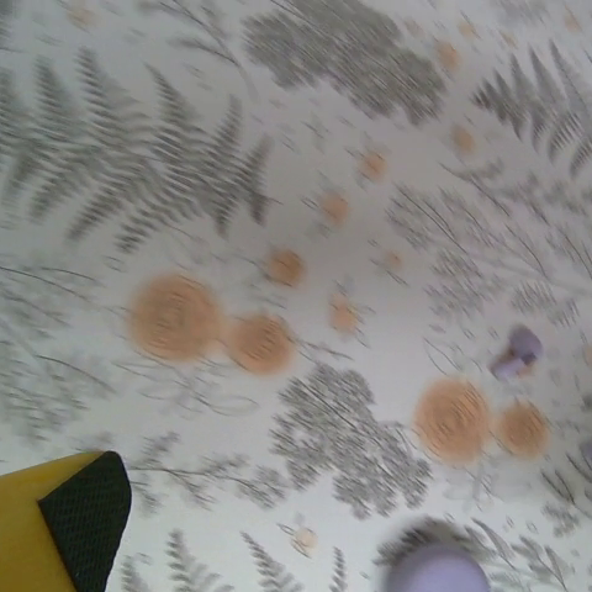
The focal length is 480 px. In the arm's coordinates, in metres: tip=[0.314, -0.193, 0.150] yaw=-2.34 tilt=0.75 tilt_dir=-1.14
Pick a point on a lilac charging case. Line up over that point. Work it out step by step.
Lilac charging case: at (437, 567)
Where the gripper would land: (265, 439)
Error right in the image ≈ 0.075 m
Error up in the image ≈ -0.057 m
Image right, in the arm's axes = (cos(yaw), sin(yaw)) = (cos(-2.34), sin(-2.34)) = (-0.696, -0.718)
Image up, in the arm's axes = (-sin(yaw), cos(yaw)) = (0.718, -0.696)
Move = error right × image right + error up × image up = 0.075 × (-0.696, -0.718) + (-0.057) × (0.718, -0.696) = (-0.093, -0.014) m
Goal = tip + move = (0.314, -0.193) + (-0.093, -0.014) = (0.221, -0.207) m
Length of the move = √((-0.093)² + (-0.014)²) = 0.094 m
Already lined up (within 0.02 m)? 0.094 ≥ 0.02, so no
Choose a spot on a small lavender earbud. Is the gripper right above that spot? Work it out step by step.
Small lavender earbud: at (524, 344)
Where the gripper would land: (265, 439)
Error right in the image ≈ 0.137 m
Error up in the image ≈ 0.046 m
Image right, in the arm's axes = (cos(yaw), sin(yaw)) = (cos(-2.34), sin(-2.34)) = (-0.696, -0.718)
Image up, in the arm's axes = (-sin(yaw), cos(yaw)) = (0.718, -0.696)
Move = error right × image right + error up × image up = 0.137 × (-0.696, -0.718) + 0.046 × (0.718, -0.696) = (-0.062, -0.130) m
Goal = tip + move = (0.314, -0.193) + (-0.062, -0.130) = (0.252, -0.323) m
Length of the move = √((-0.062)² + (-0.130)²) = 0.144 m
Lined up (within 0.02 m)? 0.144 ≥ 0.02, so no
